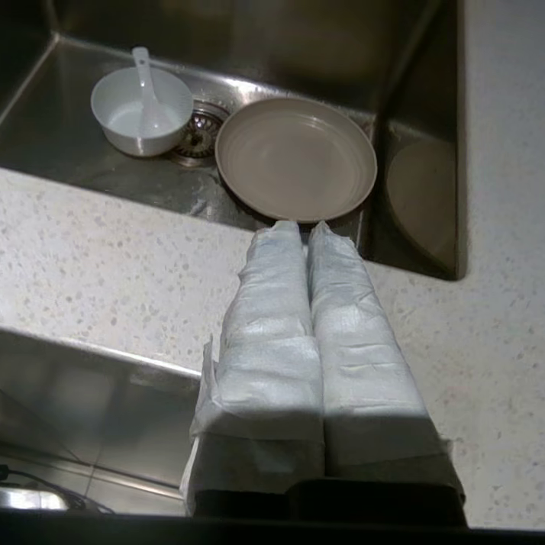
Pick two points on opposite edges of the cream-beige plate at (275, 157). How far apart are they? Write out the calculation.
Real size ≈ 19.8 cm
Edges: (216, 149), (377, 171)
Apparent size = √((377 - 216)² + (171 - 149)²) = 162 px
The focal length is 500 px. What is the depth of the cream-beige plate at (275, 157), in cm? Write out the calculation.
Distance = focal length · real size / apparent size = 500 · 19.8 / 162 = 61.1 cm
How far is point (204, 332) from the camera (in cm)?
27.6
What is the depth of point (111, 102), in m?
0.60
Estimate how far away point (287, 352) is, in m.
0.09
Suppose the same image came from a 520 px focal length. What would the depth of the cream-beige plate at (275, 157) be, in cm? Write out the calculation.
Distance = focal length · real size / apparent size = 520 · 19.8 / 162 = 63.6 cm
